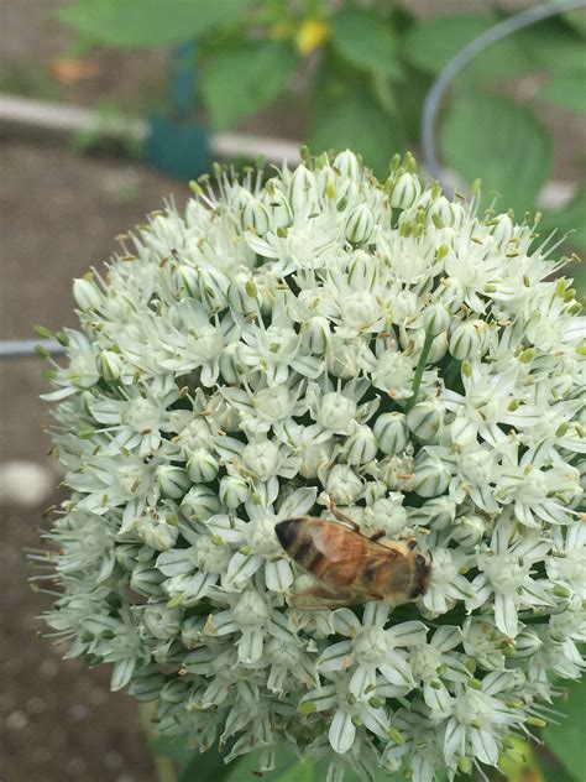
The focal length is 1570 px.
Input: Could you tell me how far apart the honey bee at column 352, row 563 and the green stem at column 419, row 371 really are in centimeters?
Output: ~1.9 cm
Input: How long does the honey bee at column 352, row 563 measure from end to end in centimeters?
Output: ~1.3 cm
